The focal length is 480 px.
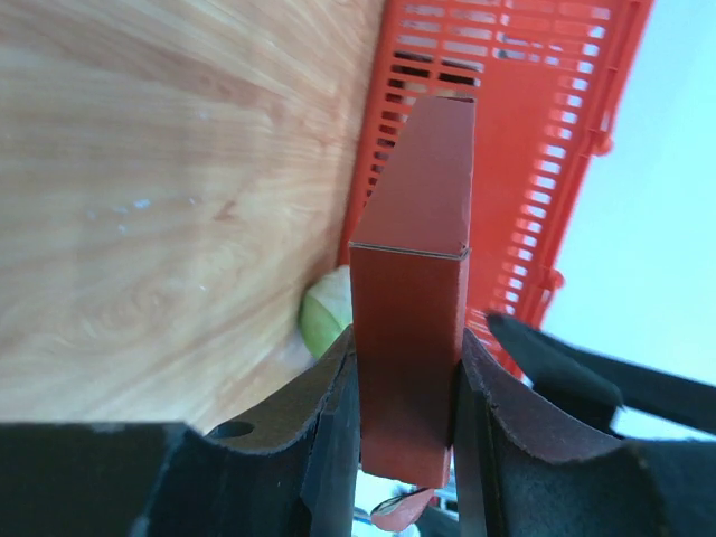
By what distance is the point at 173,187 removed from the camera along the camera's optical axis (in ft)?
0.733

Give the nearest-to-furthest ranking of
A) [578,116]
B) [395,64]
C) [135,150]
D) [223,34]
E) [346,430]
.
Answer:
[346,430]
[135,150]
[223,34]
[578,116]
[395,64]

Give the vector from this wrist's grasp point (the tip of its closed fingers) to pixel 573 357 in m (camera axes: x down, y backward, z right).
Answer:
(0.024, -0.071, 0.087)

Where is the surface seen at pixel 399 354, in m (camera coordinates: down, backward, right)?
(0.020, -0.114, 0.010)

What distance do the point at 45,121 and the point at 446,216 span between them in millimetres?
122

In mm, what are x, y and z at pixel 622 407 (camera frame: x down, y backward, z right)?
(67, -219, 128)

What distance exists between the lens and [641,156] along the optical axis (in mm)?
720

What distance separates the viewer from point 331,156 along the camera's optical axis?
450mm

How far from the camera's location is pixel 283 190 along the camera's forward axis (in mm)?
353

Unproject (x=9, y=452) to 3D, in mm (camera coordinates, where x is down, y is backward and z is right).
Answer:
(12, -34, -23)

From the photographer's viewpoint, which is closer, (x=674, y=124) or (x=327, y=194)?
(x=327, y=194)

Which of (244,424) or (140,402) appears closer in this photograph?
(244,424)

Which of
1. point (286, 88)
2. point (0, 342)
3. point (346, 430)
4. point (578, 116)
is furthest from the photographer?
point (578, 116)

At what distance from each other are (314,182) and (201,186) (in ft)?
0.599

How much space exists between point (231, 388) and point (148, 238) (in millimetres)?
171

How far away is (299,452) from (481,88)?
470mm

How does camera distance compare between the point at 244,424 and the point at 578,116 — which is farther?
the point at 578,116

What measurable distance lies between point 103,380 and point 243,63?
16.3 cm

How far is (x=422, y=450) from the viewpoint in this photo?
0.128 metres

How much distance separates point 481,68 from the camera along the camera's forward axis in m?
0.464

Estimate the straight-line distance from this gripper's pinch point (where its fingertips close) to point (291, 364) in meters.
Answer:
0.372

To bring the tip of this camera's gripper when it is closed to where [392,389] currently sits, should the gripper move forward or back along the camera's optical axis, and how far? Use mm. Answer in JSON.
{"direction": "back", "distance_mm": 29}

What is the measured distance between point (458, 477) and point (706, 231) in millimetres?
815

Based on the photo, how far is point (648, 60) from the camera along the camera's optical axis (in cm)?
69.2

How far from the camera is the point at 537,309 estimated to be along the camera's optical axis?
0.502 m

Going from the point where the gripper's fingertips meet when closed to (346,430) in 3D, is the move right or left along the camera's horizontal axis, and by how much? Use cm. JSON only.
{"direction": "left", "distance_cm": 1.7}

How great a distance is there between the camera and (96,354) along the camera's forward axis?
0.201 meters
